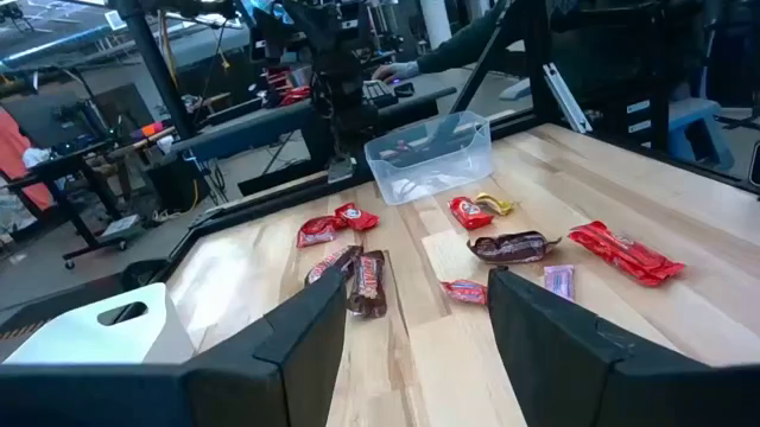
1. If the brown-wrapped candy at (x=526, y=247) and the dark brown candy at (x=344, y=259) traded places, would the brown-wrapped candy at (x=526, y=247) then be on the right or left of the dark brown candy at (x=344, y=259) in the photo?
Left.
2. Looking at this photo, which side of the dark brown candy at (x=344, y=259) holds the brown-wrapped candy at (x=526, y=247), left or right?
Right.
